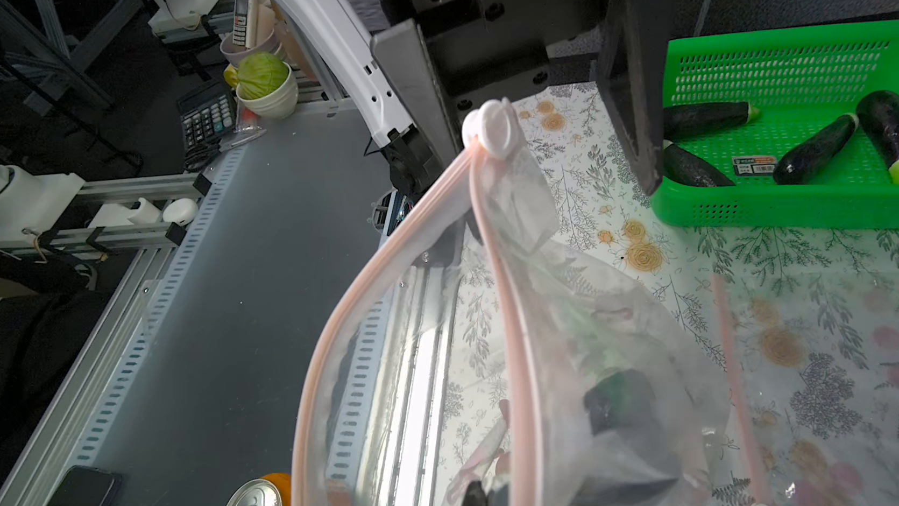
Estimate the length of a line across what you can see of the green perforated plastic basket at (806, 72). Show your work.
Actual size ~ 25.3 cm
Edges: (822, 26), (822, 227)
Apparent size = 227 - 26 = 201 px
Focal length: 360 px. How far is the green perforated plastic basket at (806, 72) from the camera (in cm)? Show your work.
Depth = focal length * actual size / apparent size = 360 * 25.3 / 201 = 45.3 cm
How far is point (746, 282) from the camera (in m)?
0.44
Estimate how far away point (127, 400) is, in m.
0.50
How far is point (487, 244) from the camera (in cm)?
9.3
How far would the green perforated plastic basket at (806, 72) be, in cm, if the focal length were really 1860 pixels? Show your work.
Depth = focal length * actual size / apparent size = 1860 * 25.3 / 201 = 234.1 cm
